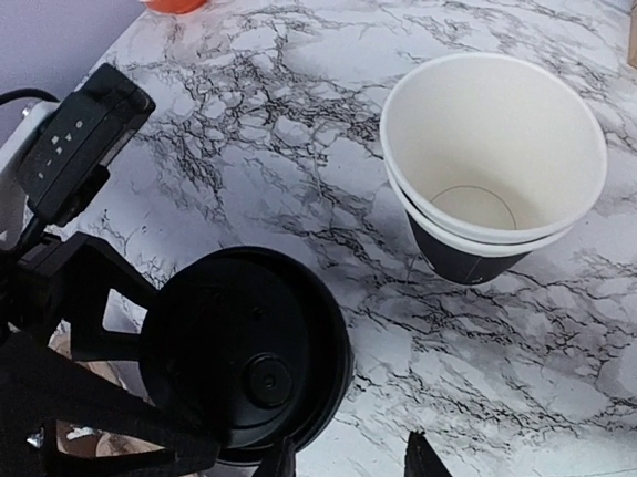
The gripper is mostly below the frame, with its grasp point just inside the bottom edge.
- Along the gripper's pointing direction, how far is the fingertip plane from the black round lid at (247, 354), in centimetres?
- 4.2 centimetres
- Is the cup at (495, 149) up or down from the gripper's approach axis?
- up
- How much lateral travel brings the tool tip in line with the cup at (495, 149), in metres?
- right 0.080 metres
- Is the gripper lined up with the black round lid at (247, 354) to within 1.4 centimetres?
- no
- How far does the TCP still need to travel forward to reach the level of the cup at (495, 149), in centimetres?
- 13.4 centimetres
